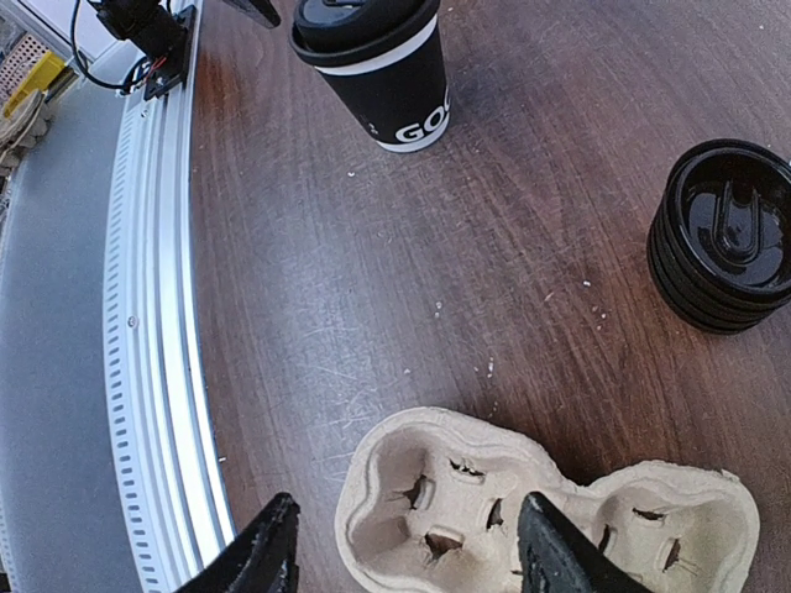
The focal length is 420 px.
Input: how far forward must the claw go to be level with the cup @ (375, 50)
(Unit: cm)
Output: Approximately 15.8cm.
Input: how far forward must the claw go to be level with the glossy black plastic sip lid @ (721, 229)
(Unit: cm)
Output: Approximately 10.3cm.
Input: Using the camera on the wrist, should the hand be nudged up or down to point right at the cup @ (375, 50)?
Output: Up.
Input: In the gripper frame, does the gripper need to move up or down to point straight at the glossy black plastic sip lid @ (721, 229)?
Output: Up.
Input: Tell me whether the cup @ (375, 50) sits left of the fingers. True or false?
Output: True.
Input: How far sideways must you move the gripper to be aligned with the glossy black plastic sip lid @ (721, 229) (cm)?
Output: Right by 15.8cm.
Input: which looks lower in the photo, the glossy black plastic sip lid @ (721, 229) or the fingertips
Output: The fingertips.
